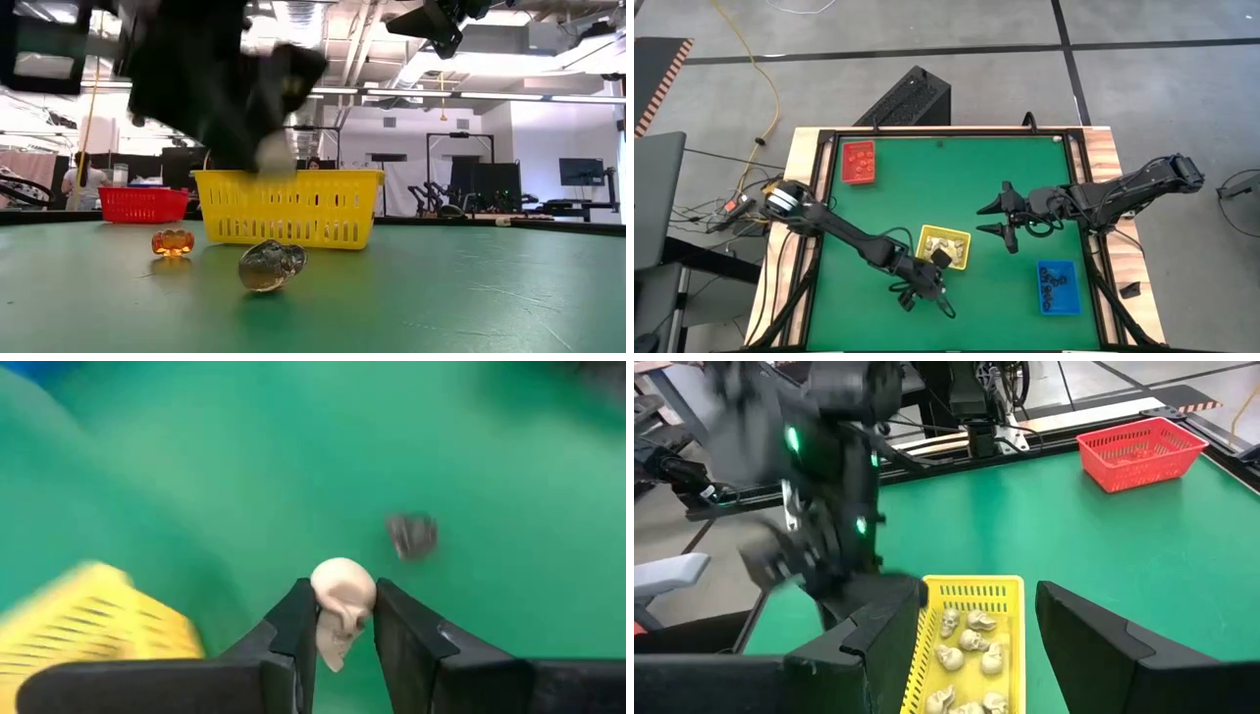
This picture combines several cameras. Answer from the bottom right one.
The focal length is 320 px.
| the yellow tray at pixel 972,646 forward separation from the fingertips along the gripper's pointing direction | 7.3 in. |
